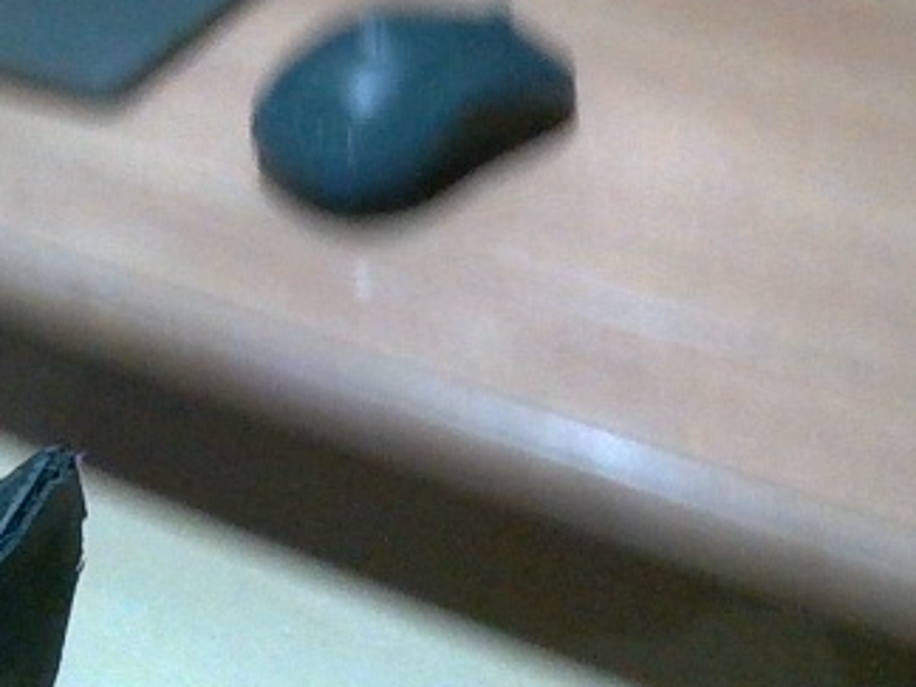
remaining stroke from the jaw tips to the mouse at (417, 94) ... 19 cm
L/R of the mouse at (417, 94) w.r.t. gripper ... left
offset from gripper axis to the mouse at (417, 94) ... 1 cm left, 4 cm down
